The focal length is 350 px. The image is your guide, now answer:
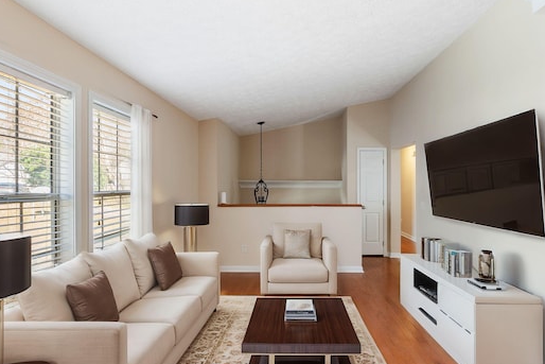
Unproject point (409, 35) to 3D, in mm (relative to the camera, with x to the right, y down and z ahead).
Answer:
(1469, -1560, 3684)

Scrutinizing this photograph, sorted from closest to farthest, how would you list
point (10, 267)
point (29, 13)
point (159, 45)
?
1. point (10, 267)
2. point (29, 13)
3. point (159, 45)

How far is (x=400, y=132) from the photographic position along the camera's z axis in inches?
239

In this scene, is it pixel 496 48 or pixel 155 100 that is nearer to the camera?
pixel 496 48

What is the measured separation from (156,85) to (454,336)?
3.87 meters

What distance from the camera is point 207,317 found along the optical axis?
3.55m

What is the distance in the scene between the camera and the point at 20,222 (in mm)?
2469

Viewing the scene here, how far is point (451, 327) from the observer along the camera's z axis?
285cm

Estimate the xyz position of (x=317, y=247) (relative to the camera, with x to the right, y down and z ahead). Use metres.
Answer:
(0.65, 0.94, 4.98)

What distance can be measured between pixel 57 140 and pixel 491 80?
12.4 feet

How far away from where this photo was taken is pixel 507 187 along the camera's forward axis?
9.19 ft

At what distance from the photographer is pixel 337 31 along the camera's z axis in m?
3.32

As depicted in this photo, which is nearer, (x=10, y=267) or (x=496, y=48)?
(x=10, y=267)

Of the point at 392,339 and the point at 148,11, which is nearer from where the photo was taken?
the point at 148,11

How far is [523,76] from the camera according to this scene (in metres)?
2.75

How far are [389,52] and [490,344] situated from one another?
3.19 meters

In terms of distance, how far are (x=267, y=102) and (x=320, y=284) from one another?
2.89 m

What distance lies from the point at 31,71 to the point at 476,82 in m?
3.84

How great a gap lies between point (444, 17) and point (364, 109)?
3.45 metres

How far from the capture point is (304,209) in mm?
5643

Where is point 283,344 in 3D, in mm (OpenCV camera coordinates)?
(76, 1054, 2288)

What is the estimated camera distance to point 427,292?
3.41m

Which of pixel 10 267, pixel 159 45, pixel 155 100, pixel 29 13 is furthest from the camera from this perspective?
pixel 155 100
